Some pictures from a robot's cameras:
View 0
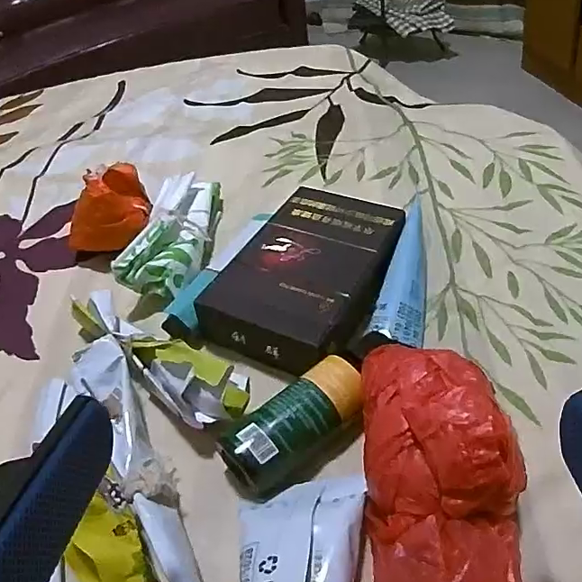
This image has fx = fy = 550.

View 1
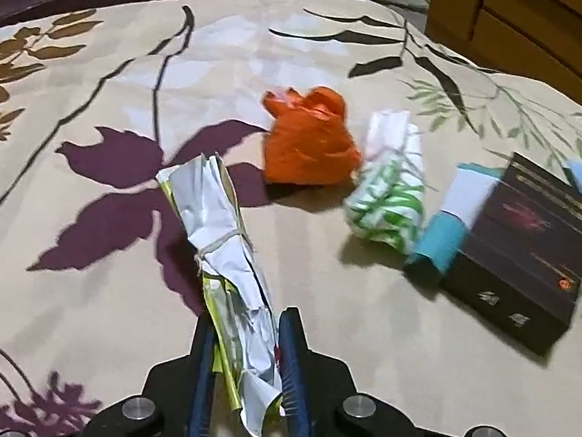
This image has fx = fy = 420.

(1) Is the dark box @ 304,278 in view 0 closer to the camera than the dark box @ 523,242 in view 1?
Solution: No.
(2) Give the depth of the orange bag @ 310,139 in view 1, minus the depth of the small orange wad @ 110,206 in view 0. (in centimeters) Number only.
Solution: -8.2
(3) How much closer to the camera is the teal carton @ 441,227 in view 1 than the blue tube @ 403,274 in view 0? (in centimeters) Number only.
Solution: 6.9
